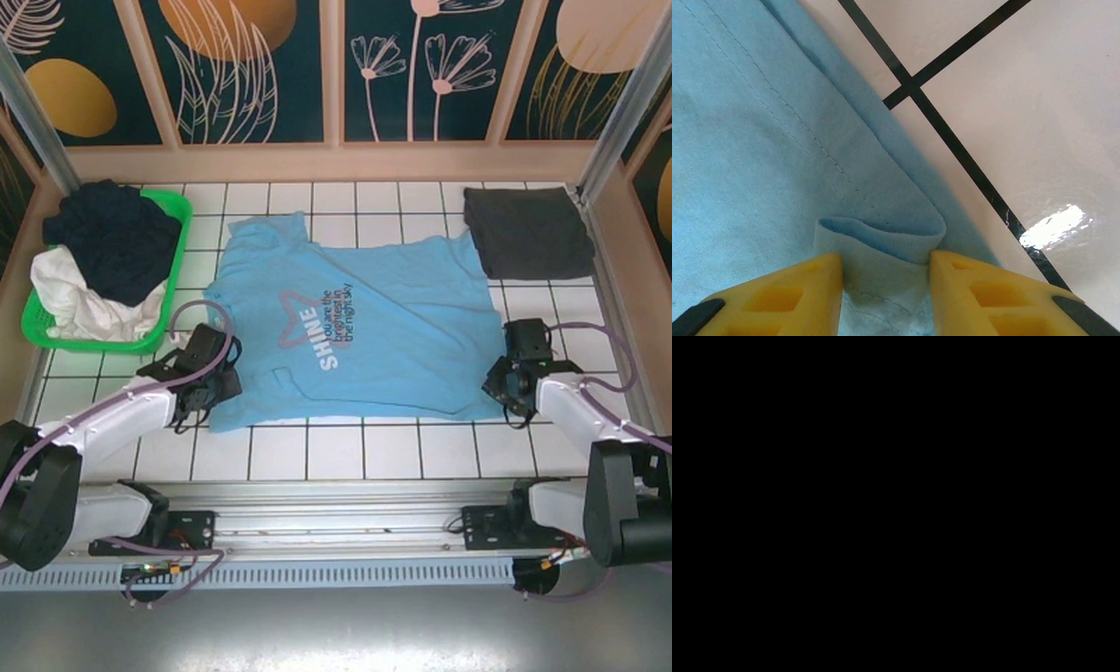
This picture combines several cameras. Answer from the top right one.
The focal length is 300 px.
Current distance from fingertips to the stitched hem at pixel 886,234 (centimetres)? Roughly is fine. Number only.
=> 1
